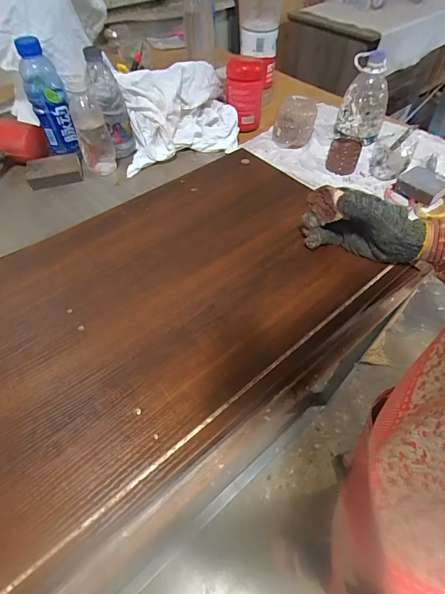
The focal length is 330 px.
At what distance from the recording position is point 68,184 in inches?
26.43

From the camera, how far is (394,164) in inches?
25.63

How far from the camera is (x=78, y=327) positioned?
0.39 metres

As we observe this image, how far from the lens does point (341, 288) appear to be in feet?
1.36

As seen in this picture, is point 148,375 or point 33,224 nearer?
point 148,375

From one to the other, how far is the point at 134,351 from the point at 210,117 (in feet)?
1.98

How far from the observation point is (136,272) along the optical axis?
1.446 feet

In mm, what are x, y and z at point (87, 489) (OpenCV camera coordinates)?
(-119, 169, 289)

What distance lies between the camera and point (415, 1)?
1.23 m

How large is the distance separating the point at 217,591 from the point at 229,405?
945 mm

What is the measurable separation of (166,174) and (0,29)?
1.495ft

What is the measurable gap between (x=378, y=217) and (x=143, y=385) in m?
0.33

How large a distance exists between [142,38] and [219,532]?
180.6cm

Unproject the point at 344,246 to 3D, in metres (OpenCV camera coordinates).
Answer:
(0.168, -0.070, 0.450)

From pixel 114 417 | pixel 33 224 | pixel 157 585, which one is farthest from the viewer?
pixel 157 585

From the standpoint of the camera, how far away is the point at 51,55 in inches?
28.34

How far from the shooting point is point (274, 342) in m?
0.38

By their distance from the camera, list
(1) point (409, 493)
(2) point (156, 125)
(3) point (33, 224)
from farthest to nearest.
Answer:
(2) point (156, 125)
(3) point (33, 224)
(1) point (409, 493)

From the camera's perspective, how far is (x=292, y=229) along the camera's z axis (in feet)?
1.60

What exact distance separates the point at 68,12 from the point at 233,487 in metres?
1.34

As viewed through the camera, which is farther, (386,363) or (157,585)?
(386,363)

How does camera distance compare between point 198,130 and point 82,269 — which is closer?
point 82,269

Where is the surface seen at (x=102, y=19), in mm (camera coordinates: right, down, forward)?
(-319, -737, 872)
